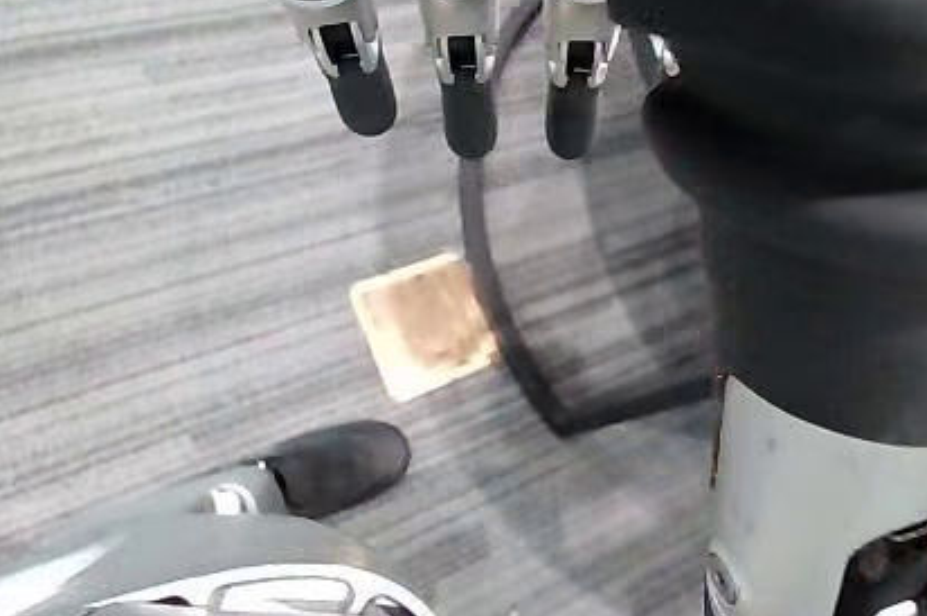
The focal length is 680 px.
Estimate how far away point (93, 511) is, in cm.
45.2
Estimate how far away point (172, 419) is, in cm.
47.9
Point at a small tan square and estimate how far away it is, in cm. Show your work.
Position in the image: (421, 318)
Opposite edges: (402, 267), (447, 383)
Apparent size = sqrt((447 - 402)**2 + (383 - 267)**2) = 124 px
True size ~ 10.1 cm
Distance = focal length * true size / apparent size = 680 * 10.1 / 124 = 55.4 cm
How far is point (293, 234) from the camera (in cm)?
53.4
